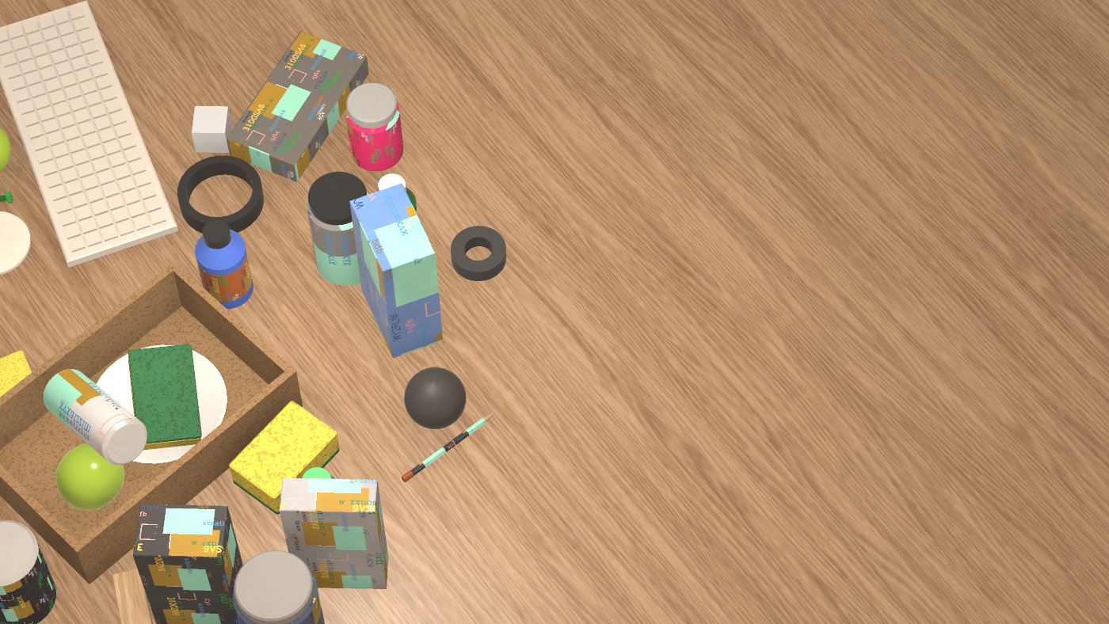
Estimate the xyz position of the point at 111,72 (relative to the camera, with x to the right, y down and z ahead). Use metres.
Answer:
(-0.525, -0.284, 2.857)

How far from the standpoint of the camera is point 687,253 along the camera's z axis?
107.54 inches

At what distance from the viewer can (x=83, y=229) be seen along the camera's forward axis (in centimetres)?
273.4

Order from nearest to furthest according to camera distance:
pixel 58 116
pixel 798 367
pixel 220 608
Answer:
pixel 220 608 → pixel 798 367 → pixel 58 116

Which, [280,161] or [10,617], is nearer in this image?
[10,617]

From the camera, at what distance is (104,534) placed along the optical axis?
247.2 centimetres

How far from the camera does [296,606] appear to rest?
2.363 metres

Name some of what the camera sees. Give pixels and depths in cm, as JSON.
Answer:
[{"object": "sponge", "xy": [165, 395], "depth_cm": 254.6}, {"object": "box", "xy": [298, 106], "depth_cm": 280.2}]

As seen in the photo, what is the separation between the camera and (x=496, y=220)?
275.7 cm

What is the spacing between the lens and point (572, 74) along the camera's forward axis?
2869 mm

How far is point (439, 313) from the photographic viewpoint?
2623 millimetres

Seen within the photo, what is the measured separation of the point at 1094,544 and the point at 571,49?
2.817ft

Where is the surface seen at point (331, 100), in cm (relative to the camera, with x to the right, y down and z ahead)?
(-25.9, -24.6, 280.6)

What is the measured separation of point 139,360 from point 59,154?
0.359 metres

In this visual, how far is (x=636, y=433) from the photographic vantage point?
8.555 ft

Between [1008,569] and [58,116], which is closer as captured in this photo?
[1008,569]

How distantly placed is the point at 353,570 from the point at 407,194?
0.439 m

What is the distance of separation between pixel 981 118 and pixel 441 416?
2.475 feet
